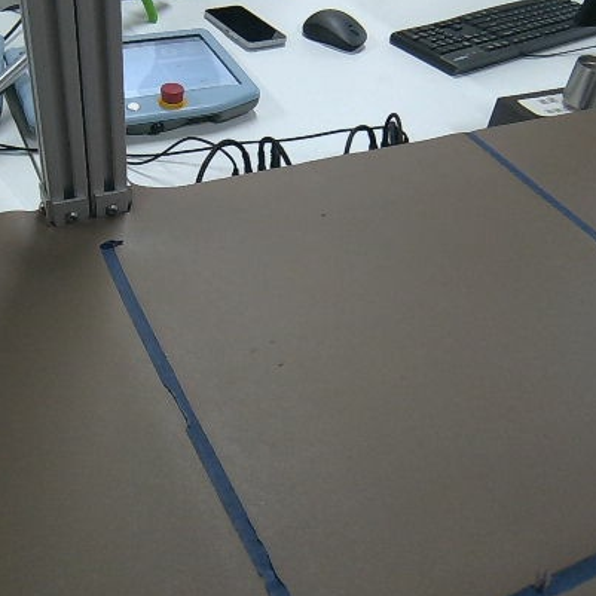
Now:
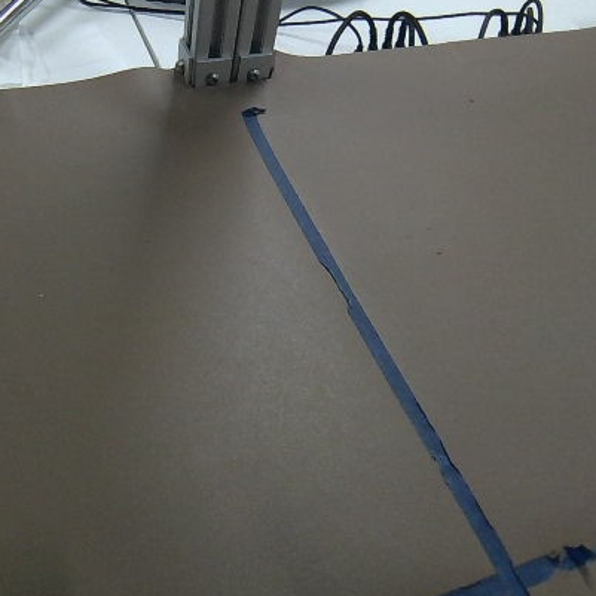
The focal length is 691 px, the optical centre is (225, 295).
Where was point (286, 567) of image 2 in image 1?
out of view
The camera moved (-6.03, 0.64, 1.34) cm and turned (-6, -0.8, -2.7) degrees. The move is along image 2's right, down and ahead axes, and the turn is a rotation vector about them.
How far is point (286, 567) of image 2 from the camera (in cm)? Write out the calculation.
Match in image 1: out of view, so can't triangulate
Depth ≈ 30.7 cm
